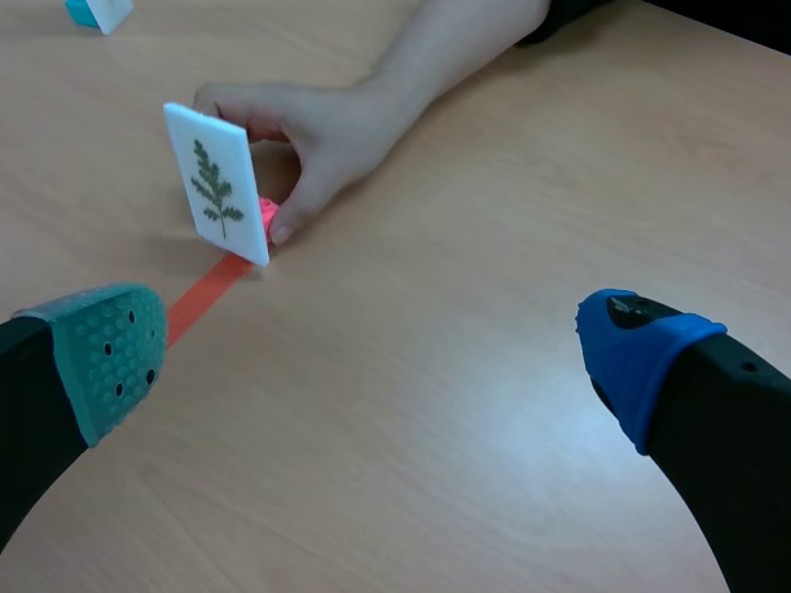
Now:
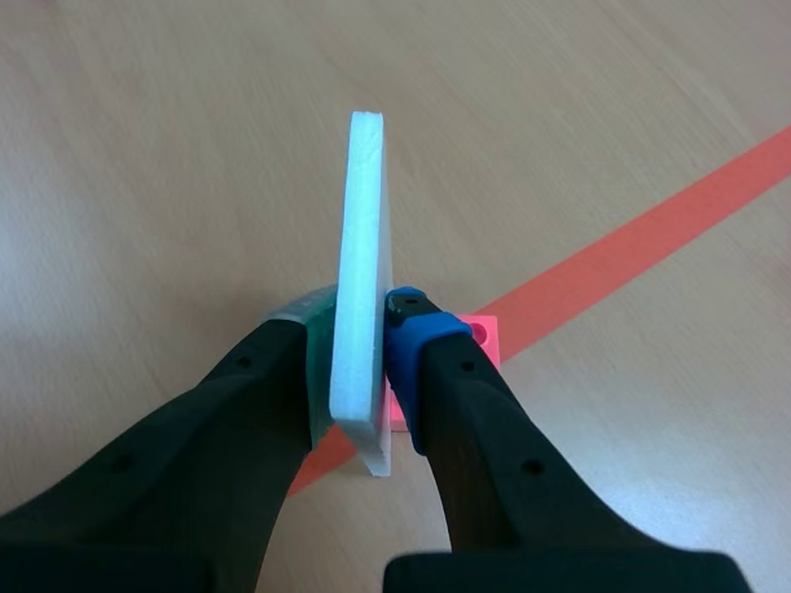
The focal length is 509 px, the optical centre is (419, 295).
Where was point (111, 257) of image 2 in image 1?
[78, 253]
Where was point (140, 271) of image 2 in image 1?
[95, 253]
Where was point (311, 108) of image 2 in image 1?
[152, 153]
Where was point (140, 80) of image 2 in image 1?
[53, 172]
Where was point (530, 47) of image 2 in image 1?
[263, 79]
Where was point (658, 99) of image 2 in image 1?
[343, 80]
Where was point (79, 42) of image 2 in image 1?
[10, 165]
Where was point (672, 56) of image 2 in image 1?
[347, 54]
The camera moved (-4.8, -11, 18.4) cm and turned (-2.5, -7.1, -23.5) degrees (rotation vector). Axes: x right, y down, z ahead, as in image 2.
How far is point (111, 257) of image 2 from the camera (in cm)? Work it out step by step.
In image 1: (78, 253)
Lens distortion: small
With the camera's turn undone = (78, 253) rotated by (2.5, 7.1, 23.5) degrees = (204, 122)
Disparity in y = 122 - 257 = -135 px
Pixels from centre = 122 - 295 = -173 px
Depth = (focal length × move down - pixels from centre × move ahead) / disparity = (509 × (-11) - (-173) × 18.4) / (-135) = (-5599 - (-3183.2)) / (-135) = -2415.8 / (-135) = 17.9 cm
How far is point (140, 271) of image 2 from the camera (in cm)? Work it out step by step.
In image 1: (95, 253)
Lens distortion: small
With the camera's turn undone = (95, 253) rotated by (2.5, 7.1, 23.5) degrees = (218, 128)
Disparity in y = 128 - 271 = -143 px
Pixels from centre = 128 - 295 = -167 px
Depth = (focal length × move down - pixels from centre × move ahead) / disparity = (509 × (-11) - (-167) × 18.4) / (-143) = (-5599 - (-3072.8)) / (-143) = -2526.2 / (-143) = 17.7 cm
